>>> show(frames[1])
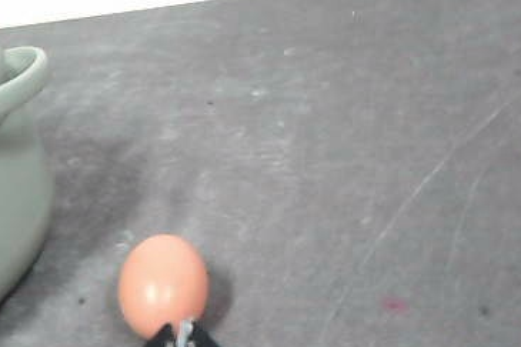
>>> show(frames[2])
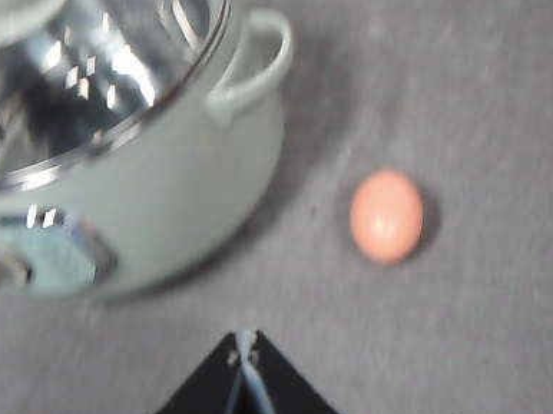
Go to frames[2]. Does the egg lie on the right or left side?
right

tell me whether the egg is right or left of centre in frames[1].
left

